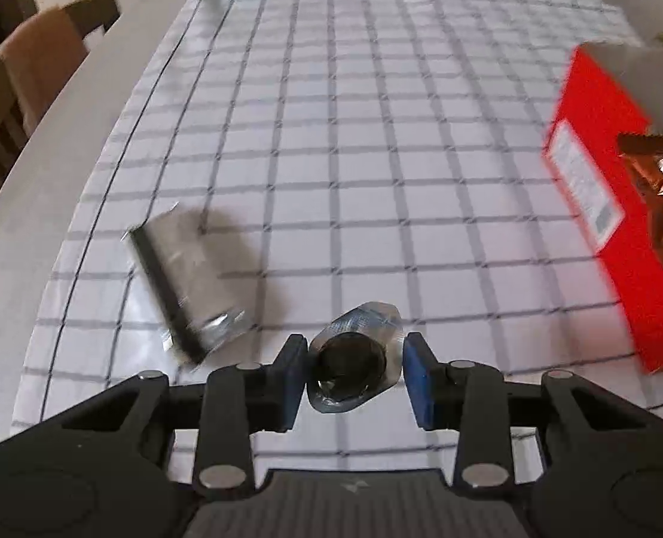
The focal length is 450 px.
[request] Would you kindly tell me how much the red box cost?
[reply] I'm sorry, but the photo can't show what the red box cost.
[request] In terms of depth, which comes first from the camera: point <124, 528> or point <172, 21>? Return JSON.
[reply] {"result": "point <124, 528>"}
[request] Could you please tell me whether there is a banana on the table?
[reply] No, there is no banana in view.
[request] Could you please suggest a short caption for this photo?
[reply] Gripper over a checked tablecloth
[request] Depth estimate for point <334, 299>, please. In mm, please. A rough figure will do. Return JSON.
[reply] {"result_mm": 275}
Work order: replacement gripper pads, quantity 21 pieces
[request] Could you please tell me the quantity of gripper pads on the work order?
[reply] 21 pieces
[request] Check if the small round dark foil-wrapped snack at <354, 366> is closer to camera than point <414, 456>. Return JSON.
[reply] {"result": true}
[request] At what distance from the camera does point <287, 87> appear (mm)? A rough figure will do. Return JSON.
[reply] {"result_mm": 406}
